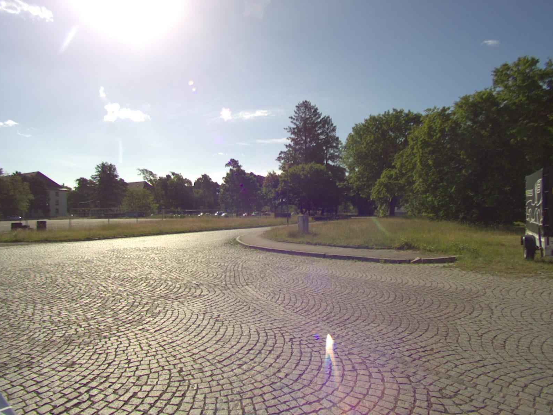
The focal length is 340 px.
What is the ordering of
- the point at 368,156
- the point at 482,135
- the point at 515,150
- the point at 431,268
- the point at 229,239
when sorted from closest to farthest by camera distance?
the point at 431,268 → the point at 229,239 → the point at 515,150 → the point at 482,135 → the point at 368,156

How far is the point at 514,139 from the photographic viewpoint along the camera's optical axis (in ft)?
76.1

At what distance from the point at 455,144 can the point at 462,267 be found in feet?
61.6

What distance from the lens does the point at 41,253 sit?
13564 mm

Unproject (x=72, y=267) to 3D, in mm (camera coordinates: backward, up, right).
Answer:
(-9664, -1704, -5973)

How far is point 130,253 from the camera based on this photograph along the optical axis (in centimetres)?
1381

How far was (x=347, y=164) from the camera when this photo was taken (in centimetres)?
6342

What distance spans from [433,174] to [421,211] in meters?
8.78

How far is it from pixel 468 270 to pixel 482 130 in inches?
815

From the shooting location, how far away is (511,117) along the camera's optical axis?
93.1 ft

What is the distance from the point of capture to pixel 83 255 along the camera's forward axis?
42.9 ft

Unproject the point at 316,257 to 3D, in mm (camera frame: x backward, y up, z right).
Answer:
(-11936, -1667, 1343)

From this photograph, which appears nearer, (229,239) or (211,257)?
(211,257)

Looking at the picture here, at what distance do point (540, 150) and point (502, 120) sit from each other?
332 cm

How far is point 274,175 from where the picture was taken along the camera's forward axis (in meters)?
75.9

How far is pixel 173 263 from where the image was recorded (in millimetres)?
10444

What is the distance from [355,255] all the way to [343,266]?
5.86 feet

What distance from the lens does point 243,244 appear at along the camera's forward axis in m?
17.5

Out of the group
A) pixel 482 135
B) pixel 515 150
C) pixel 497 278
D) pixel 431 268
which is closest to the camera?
pixel 497 278

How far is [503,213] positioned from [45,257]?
91.2 ft

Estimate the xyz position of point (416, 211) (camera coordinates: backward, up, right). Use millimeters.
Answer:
(-34842, -336, 13609)

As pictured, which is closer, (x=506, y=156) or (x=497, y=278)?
(x=497, y=278)

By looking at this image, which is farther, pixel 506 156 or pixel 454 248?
pixel 506 156
